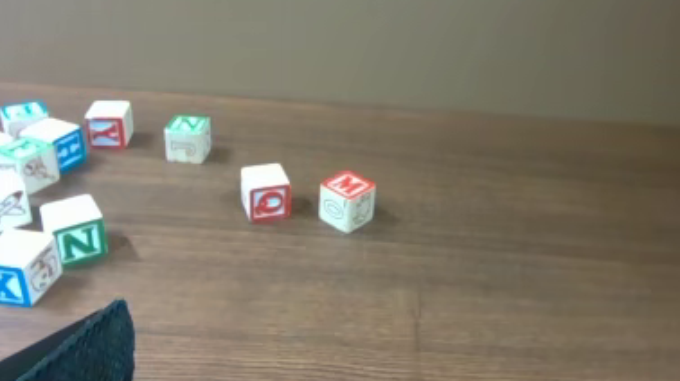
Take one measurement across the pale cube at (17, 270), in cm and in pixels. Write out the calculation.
Real span ≈ 4.5 cm
Edges: (5, 233), (29, 306)
Apparent span = sqrt((29 - 5)^2 + (306 - 233)^2) = 77 px
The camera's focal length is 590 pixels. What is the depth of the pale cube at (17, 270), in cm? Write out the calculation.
Depth = focal length * real span / apparent span = 590 * 4.5 / 77 = 34.5 cm
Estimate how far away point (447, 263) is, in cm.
40.7
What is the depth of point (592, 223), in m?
0.474
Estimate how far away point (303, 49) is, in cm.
60.5
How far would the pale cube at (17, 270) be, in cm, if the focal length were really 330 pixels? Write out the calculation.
Depth = focal length * real span / apparent span = 330 * 4.5 / 77 = 19.3 cm
